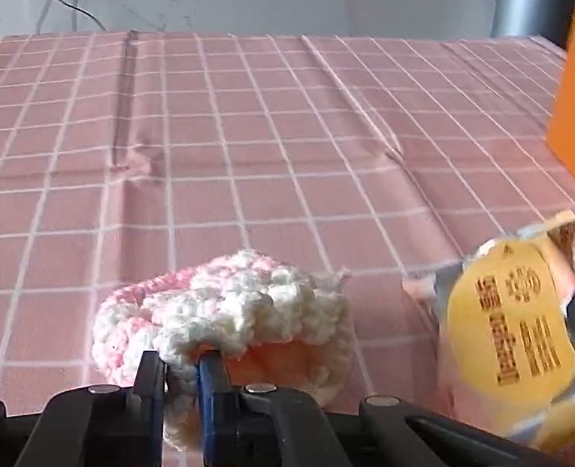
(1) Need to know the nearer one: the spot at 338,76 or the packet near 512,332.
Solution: the packet near 512,332
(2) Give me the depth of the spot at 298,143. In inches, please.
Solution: 14.9 inches
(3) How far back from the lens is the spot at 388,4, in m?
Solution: 1.523 metres
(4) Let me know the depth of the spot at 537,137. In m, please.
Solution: 0.423 metres
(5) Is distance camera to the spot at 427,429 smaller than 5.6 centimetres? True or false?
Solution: false
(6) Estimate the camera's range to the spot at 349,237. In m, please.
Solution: 0.299 metres
